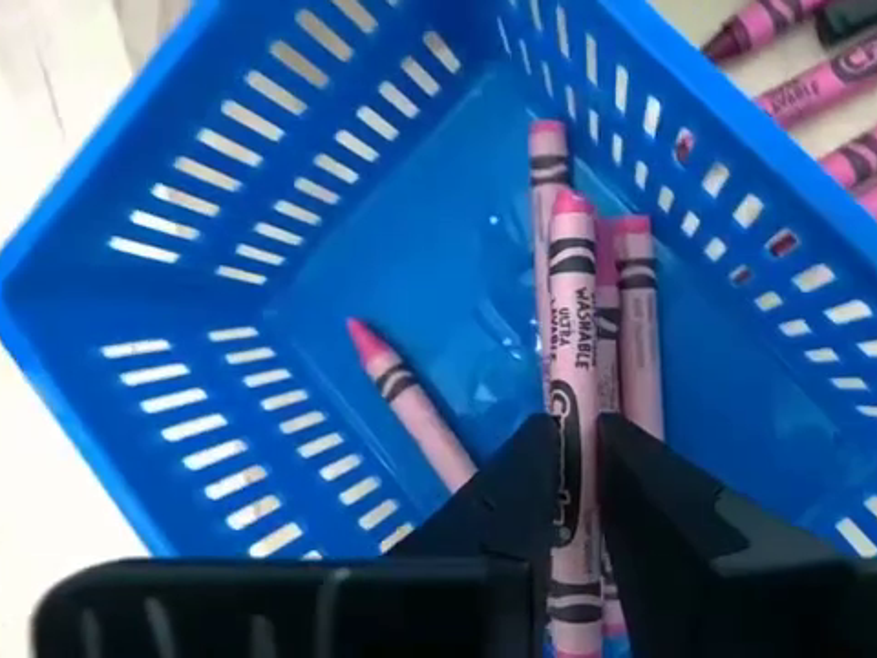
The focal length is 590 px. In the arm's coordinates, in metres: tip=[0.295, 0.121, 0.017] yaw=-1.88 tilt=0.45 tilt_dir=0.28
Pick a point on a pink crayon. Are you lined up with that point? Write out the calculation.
Pink crayon: at (570, 313)
Where the gripper would land: (603, 417)
Gap right in the picture ≈ -0.001 m
Gap up in the picture ≈ 0.022 m
Picture right, in the arm's axes = (cos(yaw), sin(yaw)) = (cos(-1.88), sin(-1.88)) = (-0.304, -0.953)
Picture up, in the arm's axes = (-sin(yaw), cos(yaw)) = (0.953, -0.304)
Move = gap right × picture right + gap up × picture up = -0.001 × (-0.304, -0.953) + 0.022 × (0.953, -0.304) = (0.021, -0.006) m
Target = tip + move = (0.295, 0.121) + (0.021, -0.006) = (0.316, 0.115) m
Length of the move = √(0.021² + (-0.006)²) = 0.022 m
Lined up (within 0.02 m)? 0.022 ≥ 0.02, so no
